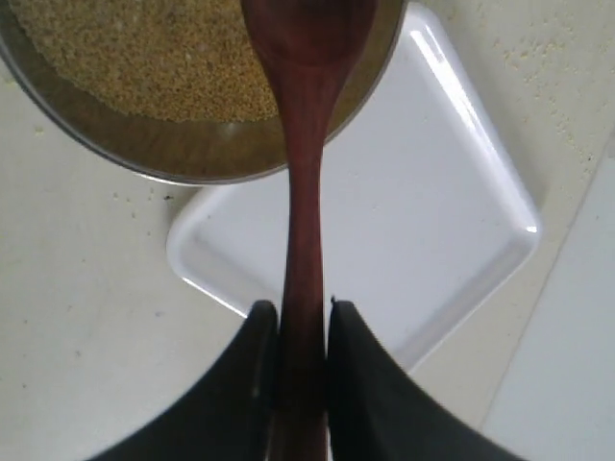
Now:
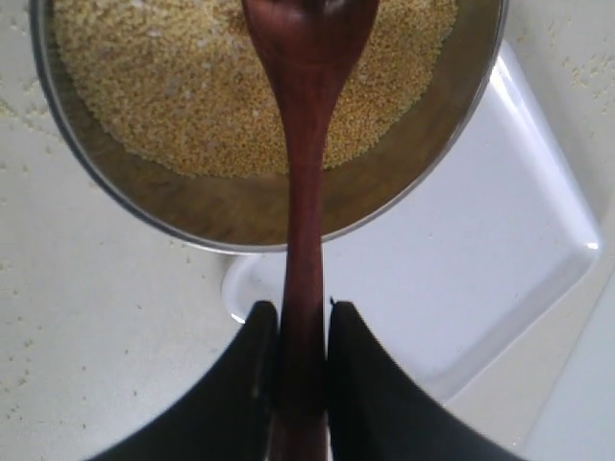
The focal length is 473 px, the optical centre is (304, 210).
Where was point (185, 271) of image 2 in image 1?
[129, 226]
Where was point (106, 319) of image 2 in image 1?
[47, 271]
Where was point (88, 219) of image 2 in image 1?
[30, 163]
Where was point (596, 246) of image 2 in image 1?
[535, 230]
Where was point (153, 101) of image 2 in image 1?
[85, 28]
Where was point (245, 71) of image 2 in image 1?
[177, 12]
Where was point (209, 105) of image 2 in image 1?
[141, 41]
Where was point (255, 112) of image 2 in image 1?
[188, 56]
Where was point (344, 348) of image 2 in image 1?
on the gripper
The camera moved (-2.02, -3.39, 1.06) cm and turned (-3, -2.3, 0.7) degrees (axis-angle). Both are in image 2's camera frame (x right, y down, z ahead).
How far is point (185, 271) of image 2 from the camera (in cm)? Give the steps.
Same point in image 1: (129, 226)
Lens distortion: small
With the camera's turn undone = (129, 226) rotated by (3, 2.3, -0.7) degrees = (150, 203)
Shift in y = 203 - 271 = -68 px
Pixels from centre = 203 - 210 = -7 px
Depth = (focal length × move down - pixels from centre × move ahead) / shift = (473 × (-3.39) - (-7) × 1.06) / (-68) = (-1603.47 - (-7.42)) / (-68) = -1596.05 / (-68) = 23.5 cm
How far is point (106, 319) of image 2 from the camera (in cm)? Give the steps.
Same point in image 1: (47, 271)
Lens distortion: small
With the camera's turn undone = (47, 271) rotated by (3, 2.3, -0.7) degrees = (73, 248)
Shift in y = 248 - 319 = -71 px
Pixels from centre = 248 - 210 = 38 px
Depth = (focal length × move down - pixels from centre × move ahead) / shift = (473 × (-3.39) - 38 × 1.06) / (-71) = (-1603.47 - 40.28) / (-71) = -1643.75 / (-71) = 23.2 cm
